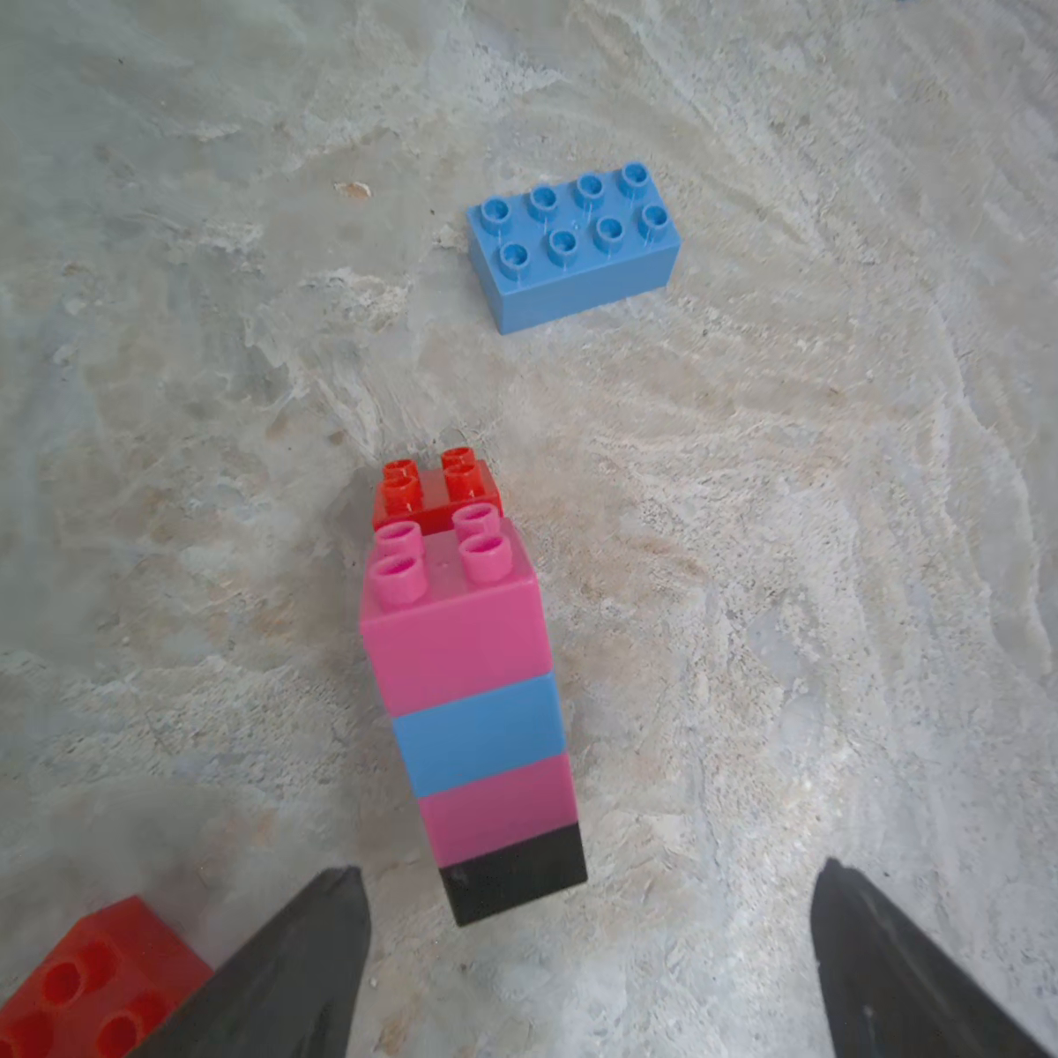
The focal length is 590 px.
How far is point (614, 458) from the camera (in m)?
0.184
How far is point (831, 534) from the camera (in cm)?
19.1
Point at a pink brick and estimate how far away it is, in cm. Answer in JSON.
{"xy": [502, 809], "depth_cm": 12.0}
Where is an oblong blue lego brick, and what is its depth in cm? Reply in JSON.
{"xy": [479, 736], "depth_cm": 11.2}
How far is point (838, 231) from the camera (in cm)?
22.2
